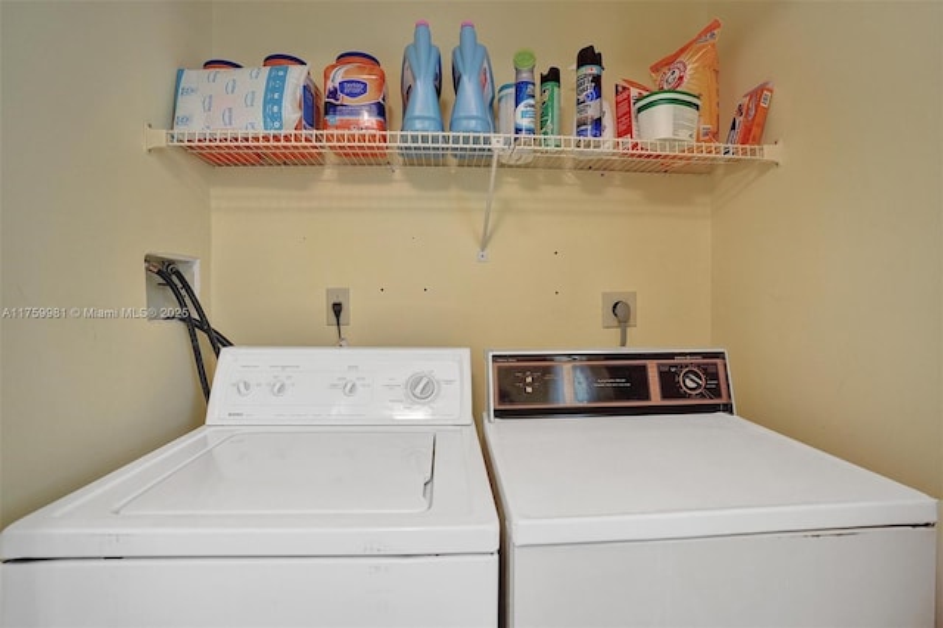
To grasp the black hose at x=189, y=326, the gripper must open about 0.02 m.
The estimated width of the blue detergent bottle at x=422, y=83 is 0.10 m.
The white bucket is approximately 0.15 m in width.
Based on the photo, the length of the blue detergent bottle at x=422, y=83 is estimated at 0.28 m.
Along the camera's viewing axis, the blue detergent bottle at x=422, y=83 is 1.30 m out.
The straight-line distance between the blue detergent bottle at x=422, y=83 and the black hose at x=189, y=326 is 0.88 m.
